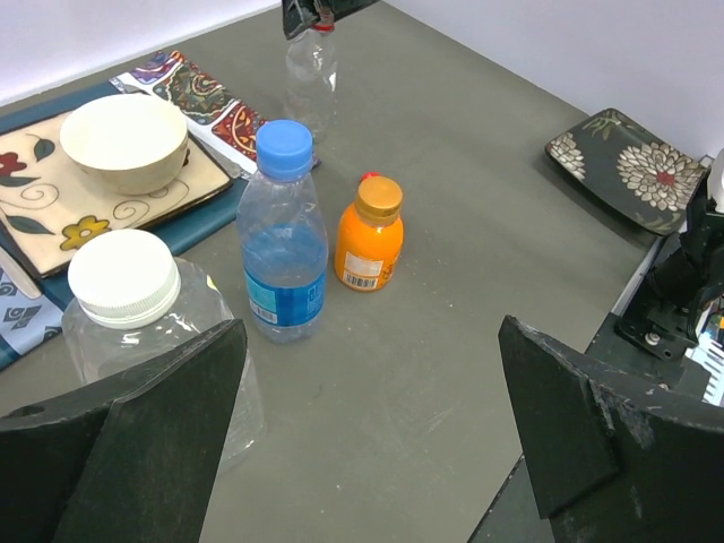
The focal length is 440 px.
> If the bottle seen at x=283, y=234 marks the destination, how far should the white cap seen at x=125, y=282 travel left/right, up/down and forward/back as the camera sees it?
right 0.043 metres; up 0.028 metres; forward 0.110 metres
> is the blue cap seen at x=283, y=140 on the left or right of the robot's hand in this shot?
left
